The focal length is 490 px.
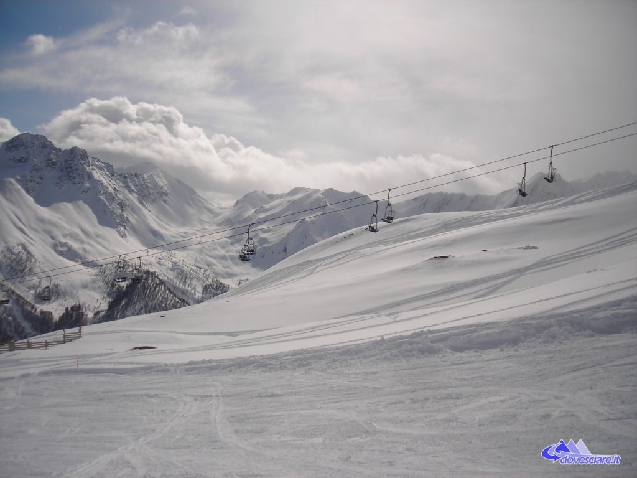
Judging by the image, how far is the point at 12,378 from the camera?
20.7 m

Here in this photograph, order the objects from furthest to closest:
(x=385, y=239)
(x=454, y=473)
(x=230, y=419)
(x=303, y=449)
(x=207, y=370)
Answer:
(x=385, y=239), (x=207, y=370), (x=230, y=419), (x=303, y=449), (x=454, y=473)

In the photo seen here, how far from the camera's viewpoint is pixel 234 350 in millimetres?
22734

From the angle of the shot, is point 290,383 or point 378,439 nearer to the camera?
point 378,439

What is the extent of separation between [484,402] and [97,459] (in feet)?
30.4

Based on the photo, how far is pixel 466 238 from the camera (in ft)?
158

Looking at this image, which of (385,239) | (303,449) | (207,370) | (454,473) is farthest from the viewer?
(385,239)

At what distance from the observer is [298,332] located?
2609cm

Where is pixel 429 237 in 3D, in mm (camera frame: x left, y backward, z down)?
(-12594, -55781, -176)

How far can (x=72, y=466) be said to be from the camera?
11266 millimetres

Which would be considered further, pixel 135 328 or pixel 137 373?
pixel 135 328

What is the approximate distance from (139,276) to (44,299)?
10.5m

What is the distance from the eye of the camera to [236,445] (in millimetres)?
11516

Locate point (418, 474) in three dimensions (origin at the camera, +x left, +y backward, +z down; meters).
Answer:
(-1.90, -9.37, 4.48)

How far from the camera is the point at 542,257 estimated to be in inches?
1352

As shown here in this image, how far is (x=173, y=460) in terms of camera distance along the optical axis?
11.1 m

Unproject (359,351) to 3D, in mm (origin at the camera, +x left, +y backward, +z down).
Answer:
(-1446, -17188, 3946)

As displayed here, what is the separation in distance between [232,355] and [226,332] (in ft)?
35.0

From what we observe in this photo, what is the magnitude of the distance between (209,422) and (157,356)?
1095 cm

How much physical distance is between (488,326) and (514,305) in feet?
10.2

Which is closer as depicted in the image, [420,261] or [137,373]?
[137,373]

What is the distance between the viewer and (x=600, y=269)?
2311 centimetres

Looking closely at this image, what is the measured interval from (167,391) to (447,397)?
9.28 metres
